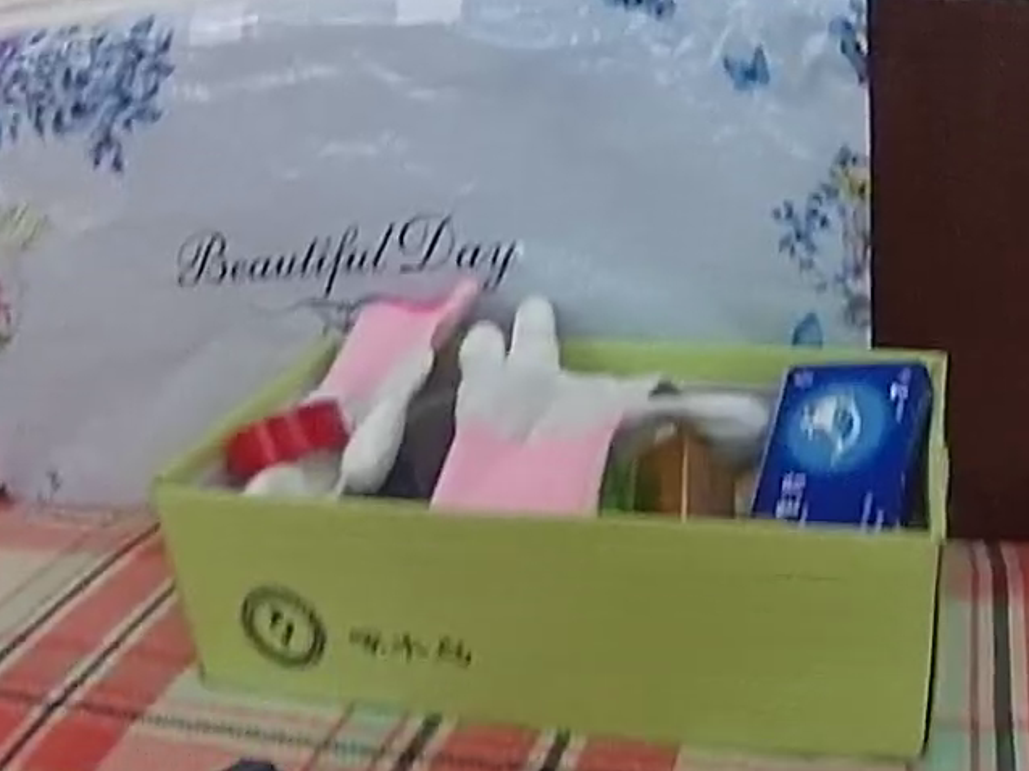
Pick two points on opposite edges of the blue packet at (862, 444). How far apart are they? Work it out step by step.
Physical size ≈ 6.0 cm
Endpoints: (768, 437), (926, 449)
Size in the image = √((926 − 768)² + (449 − 437)²) = 158 px
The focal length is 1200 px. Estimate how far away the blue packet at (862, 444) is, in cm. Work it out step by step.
Distance = focal length × physical size ÷ size in the image = 1200 × 6.0 ÷ 158 = 45.6 cm
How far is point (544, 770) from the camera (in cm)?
39.9
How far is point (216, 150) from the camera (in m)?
0.523
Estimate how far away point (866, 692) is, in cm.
38.5
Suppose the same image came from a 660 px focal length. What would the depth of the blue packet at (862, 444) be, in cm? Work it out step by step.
Distance = focal length × physical size ÷ size in the image = 660 × 6.0 ÷ 158 = 25.1 cm
